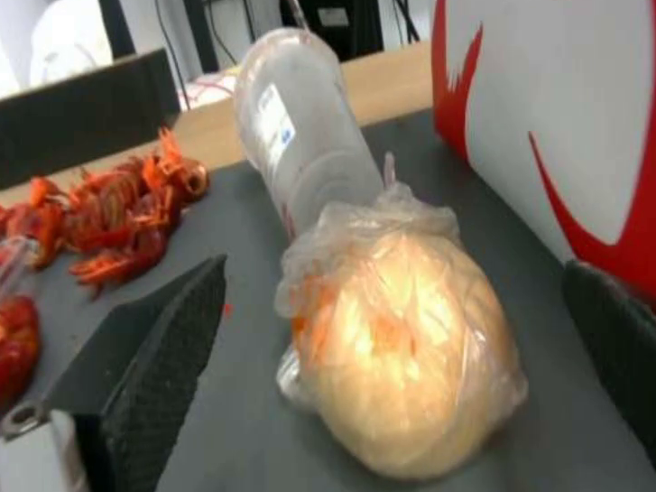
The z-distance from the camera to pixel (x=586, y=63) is six inches.
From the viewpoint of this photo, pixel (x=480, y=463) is six inches away.
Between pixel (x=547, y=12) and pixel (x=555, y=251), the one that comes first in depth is pixel (x=547, y=12).
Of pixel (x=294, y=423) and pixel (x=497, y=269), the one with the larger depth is pixel (x=497, y=269).
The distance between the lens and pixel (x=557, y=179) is seven inches.
